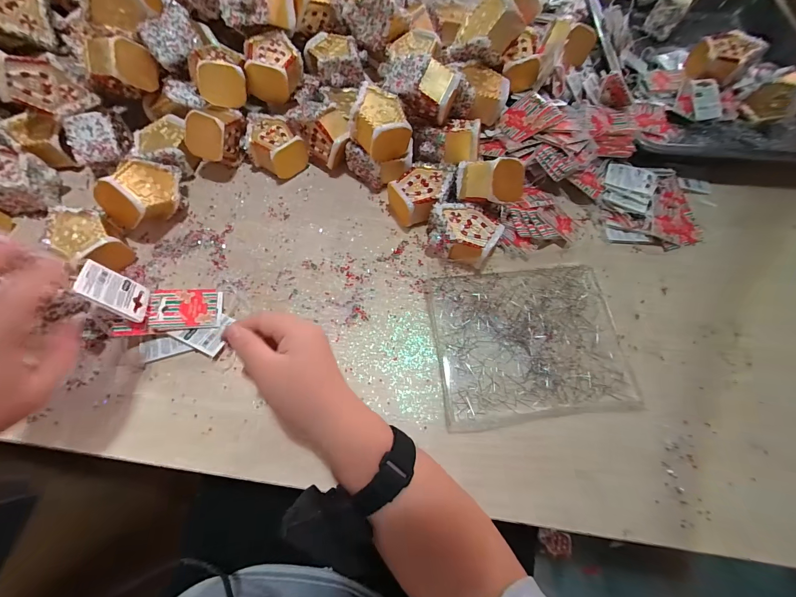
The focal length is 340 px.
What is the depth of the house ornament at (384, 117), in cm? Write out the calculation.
Opposite edges: (377, 86), (377, 162)
Physical span ≈ 9.0 cm
Span in pixels = 162 - 86 = 76 px
Distance = focal length * physical span / span in pixels = 340 * 9.0 / 76 = 40.3 cm
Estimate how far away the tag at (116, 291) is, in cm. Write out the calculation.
Opposite edges: (77, 275), (147, 310)
Physical span ≈ 7.5 cm
Span in pixels = sqrt((147 - 77)^2 + (310 - 275)^2) = 78 px
Distance = focal length * physical span / span in pixels = 340 * 7.5 / 78 = 32.7 cm
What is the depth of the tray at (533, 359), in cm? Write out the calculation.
Opposite edges: (436, 353), (615, 328)
Physical span ≈ 19.7 cm
Span in pixels = sqrt((615 - 436)^2 + (353 - 328)^2) = 181 px
Distance = focal length * physical span / span in pixels = 340 * 19.7 / 181 = 37.0 cm
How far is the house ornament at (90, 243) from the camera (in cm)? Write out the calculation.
Opposite edges: (44, 233), (136, 254)
Physical span ≈ 10.4 cm
Span in pixels = sqrt((136 - 44)^2 + (254 - 233)^2) = 94 px
Distance = focal length * physical span / span in pixels = 340 * 10.4 / 94 = 37.6 cm
